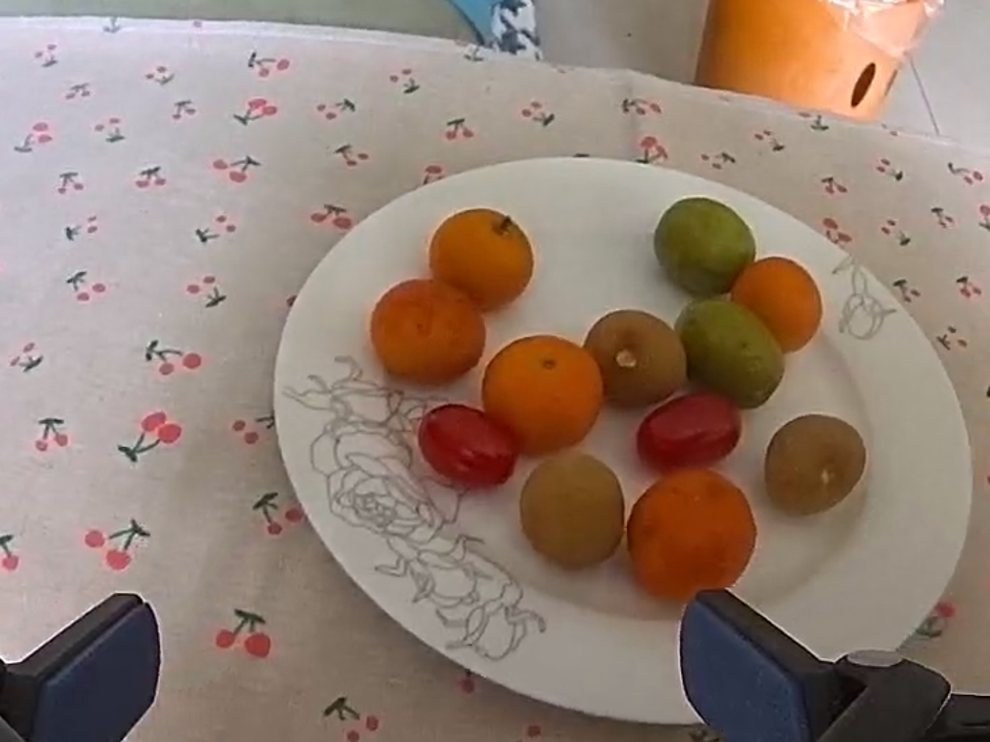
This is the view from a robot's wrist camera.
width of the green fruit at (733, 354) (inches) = 1.3
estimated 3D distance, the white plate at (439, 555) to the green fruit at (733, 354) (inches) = 4.0
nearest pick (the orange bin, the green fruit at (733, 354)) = green fruit
